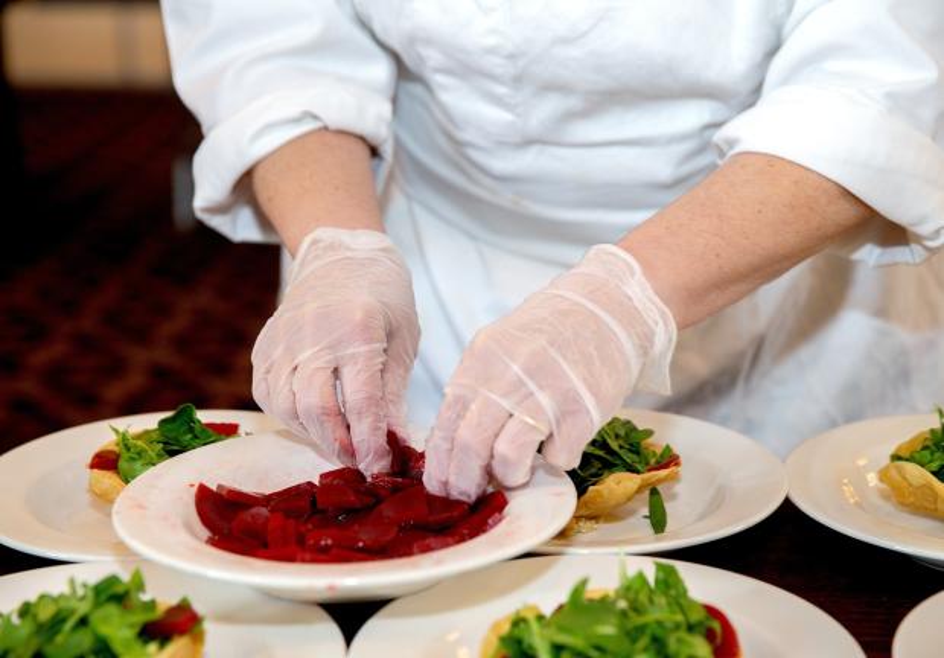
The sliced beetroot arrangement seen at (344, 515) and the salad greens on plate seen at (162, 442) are 0.22 m apart.
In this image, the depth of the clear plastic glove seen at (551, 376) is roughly 1.19 m.
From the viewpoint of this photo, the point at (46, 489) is 1.33 m away.
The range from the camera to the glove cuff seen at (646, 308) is 1.24 m.
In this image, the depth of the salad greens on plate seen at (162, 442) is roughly 1.33 m.
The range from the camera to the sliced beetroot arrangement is 1.16 m.
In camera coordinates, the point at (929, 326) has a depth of 1.57 m.
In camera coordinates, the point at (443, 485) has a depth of 1.19 m.
